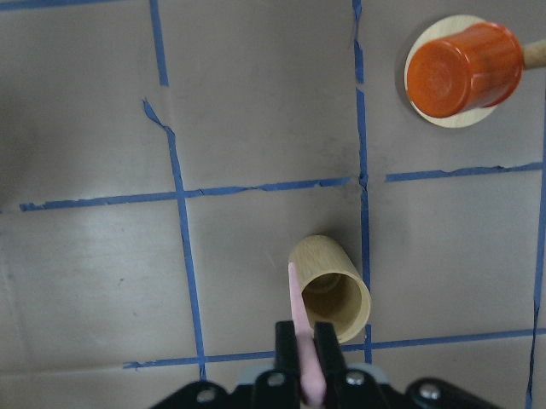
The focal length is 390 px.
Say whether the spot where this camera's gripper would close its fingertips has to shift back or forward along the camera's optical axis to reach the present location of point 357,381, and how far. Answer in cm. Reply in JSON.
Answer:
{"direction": "back", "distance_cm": 4.8}

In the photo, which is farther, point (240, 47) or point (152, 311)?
point (152, 311)

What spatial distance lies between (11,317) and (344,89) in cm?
54.1

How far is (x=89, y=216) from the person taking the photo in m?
0.51

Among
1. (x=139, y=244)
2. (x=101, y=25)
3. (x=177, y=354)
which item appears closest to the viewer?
(x=101, y=25)

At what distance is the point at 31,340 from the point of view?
54.7 cm

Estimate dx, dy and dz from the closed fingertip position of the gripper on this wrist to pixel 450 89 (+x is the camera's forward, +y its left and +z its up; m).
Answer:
(0.200, -0.147, 0.163)

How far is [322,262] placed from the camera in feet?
1.41

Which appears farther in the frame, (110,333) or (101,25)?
(110,333)

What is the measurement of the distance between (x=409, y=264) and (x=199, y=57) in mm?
379

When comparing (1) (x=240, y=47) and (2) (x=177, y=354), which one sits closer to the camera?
(1) (x=240, y=47)

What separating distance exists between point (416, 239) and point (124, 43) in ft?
1.45

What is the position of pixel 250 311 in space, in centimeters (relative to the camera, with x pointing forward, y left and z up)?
(54.2, 3.8, -15.1)

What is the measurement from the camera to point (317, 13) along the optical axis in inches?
18.28

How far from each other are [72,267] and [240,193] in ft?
0.81

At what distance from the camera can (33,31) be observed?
464 mm

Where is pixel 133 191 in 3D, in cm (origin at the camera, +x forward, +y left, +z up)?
(50.5, 18.5, 1.4)

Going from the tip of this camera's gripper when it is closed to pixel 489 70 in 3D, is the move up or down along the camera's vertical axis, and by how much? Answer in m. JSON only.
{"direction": "up", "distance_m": 0.175}

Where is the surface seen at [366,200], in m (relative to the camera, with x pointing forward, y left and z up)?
(0.513, -0.115, 0.002)

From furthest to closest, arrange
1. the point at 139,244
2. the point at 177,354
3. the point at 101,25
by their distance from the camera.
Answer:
the point at 177,354 → the point at 139,244 → the point at 101,25

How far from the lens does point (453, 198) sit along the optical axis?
0.52 metres

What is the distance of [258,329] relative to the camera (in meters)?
0.55

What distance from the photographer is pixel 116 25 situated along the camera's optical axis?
463 millimetres

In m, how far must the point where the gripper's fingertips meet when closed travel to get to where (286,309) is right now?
0.39

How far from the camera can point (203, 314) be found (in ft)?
1.78

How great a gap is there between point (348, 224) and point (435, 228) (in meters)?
0.12

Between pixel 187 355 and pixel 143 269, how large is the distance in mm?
139
